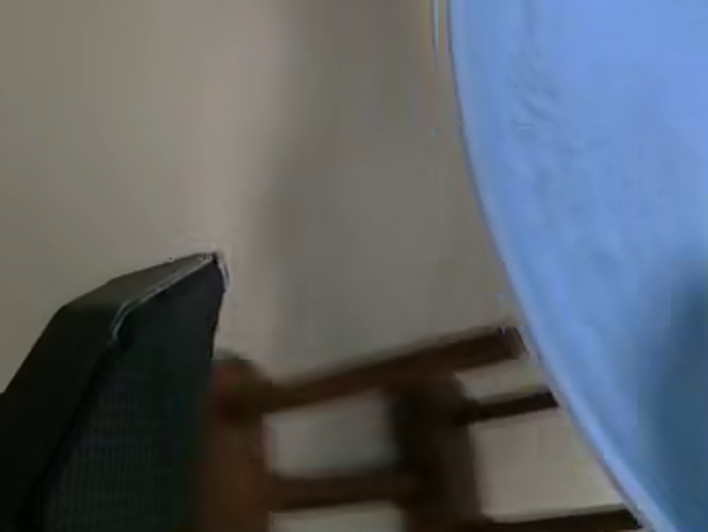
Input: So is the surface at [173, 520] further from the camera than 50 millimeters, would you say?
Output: yes
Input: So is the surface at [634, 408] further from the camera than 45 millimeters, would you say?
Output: yes
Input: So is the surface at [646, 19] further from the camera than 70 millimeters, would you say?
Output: yes
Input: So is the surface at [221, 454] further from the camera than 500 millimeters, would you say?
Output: no
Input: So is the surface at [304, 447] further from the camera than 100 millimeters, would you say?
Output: yes
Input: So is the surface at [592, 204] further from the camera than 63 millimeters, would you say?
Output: yes
